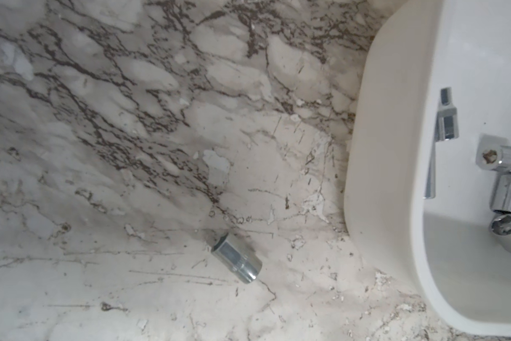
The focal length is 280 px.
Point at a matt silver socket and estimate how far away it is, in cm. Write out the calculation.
Position in the image: (235, 254)
Endpoints: (219, 239), (257, 274)
Span in the image = √((257 - 219)² + (274 - 239)²) = 52 px
Real span ≈ 2.6 cm
Distance from the camera = focal length × real span / span in the image = 280 × 2.6 / 52 = 14.0 cm
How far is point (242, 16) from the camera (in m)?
0.142
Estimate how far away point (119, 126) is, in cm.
12.9
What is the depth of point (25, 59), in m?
0.117
